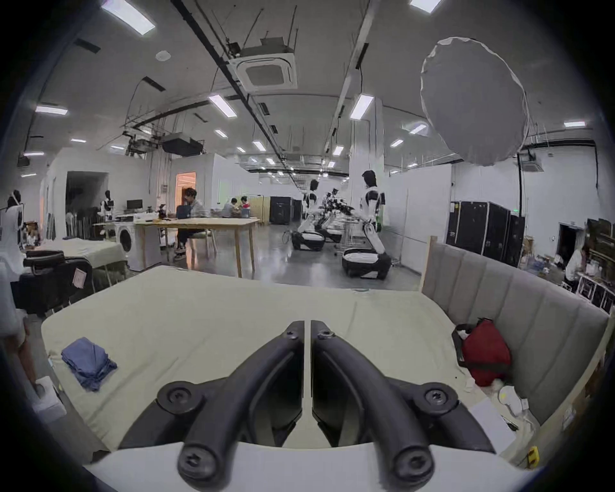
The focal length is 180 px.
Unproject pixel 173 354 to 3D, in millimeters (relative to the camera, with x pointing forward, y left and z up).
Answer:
(421, 443, -358)

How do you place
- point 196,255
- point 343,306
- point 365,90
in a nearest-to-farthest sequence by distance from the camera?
1. point 343,306
2. point 196,255
3. point 365,90

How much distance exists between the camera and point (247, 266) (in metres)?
2.810

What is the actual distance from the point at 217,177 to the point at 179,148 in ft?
6.635

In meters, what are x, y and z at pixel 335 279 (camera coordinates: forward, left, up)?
(2.467, -0.387, -0.458)

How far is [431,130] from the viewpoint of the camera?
17.900 ft

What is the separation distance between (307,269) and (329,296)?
1.837 m

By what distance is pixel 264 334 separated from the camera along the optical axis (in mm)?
623

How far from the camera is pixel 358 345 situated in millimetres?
586

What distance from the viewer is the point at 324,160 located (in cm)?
807.8

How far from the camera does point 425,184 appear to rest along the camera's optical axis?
240.9 cm

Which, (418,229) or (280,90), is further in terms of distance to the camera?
(280,90)

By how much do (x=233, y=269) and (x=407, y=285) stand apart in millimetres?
2558

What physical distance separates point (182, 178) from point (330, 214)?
6280mm

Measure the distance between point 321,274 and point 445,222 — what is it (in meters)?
1.970

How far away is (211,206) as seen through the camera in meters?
6.319

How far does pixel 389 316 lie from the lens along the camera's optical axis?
2.553 feet

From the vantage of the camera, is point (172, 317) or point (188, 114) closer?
point (172, 317)

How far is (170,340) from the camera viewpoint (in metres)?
0.480

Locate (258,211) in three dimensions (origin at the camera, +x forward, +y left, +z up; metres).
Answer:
(7.674, 2.166, 1.535)

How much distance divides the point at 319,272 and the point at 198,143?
6.911 metres

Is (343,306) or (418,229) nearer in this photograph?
(343,306)

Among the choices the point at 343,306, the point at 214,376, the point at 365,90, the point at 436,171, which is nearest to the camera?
the point at 214,376
